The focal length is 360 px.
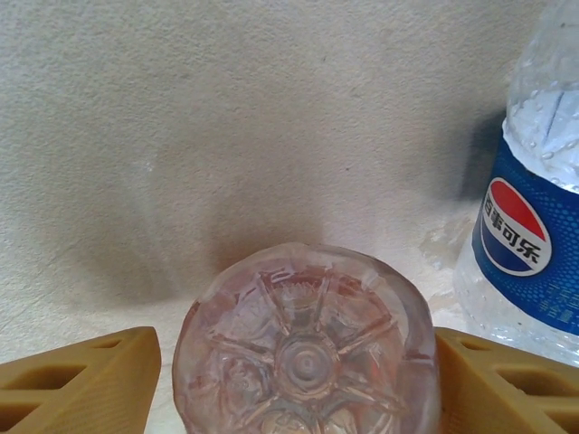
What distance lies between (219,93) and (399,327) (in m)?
0.061

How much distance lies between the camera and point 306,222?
0.104 m

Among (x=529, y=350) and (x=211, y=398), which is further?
(x=529, y=350)

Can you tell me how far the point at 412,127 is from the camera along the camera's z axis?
0.307 ft

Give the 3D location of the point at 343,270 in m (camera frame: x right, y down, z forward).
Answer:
(0.012, 0.012, 0.080)

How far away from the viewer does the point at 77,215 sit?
0.254 feet

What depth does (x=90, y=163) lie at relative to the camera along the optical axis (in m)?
0.071

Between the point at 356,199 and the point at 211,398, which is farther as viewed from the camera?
the point at 356,199

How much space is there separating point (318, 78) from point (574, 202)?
0.059 m

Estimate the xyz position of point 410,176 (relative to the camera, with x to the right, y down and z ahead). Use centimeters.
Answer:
(3.7, -1.1, 10.6)

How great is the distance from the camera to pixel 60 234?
0.079 metres

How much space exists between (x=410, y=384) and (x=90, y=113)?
0.082 m

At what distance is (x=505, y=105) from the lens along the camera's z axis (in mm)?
100

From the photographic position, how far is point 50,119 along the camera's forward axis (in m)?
0.063

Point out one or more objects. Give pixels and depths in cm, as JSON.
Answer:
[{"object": "blue-labelled bottle", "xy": [534, 235], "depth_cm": 8.4}]

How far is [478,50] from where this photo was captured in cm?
8.4

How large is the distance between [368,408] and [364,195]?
0.056m

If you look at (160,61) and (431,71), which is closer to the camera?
(160,61)
